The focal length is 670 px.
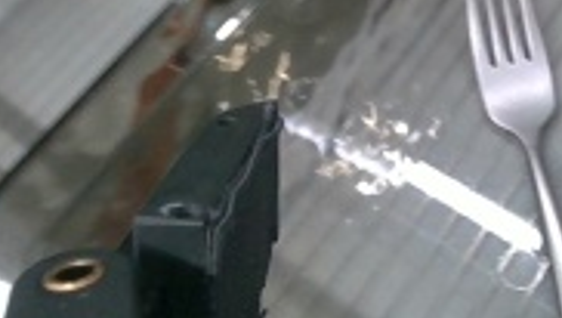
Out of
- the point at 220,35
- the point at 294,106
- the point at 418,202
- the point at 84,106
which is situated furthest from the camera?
the point at 294,106

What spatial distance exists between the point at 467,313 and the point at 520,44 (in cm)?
9.2

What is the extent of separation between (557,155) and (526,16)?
0.173 feet

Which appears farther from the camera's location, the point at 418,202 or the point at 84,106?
the point at 418,202

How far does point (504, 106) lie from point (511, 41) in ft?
0.086

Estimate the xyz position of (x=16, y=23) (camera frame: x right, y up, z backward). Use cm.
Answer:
(-11.4, 6.0, -30.6)

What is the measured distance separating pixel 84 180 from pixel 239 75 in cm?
5.2

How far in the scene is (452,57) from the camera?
226 mm

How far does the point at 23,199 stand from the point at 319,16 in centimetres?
10.2

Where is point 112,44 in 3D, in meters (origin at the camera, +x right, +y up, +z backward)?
(-0.068, 0.047, -0.283)

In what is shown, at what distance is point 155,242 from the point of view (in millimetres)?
72

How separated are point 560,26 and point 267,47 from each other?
0.102 metres

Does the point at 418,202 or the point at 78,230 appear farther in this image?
the point at 418,202

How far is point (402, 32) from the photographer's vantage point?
235 mm

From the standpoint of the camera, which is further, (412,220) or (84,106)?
(412,220)

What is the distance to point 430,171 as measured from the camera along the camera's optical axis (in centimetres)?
21.1

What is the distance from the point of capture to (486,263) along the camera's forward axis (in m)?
0.192

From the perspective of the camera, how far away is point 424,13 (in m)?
0.236

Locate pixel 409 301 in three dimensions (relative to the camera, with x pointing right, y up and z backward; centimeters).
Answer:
(3.8, -4.1, -19.6)

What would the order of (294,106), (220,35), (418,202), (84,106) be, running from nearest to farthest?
(84,106)
(220,35)
(418,202)
(294,106)

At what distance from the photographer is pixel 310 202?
0.220m

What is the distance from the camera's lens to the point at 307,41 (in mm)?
217

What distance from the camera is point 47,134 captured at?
164mm
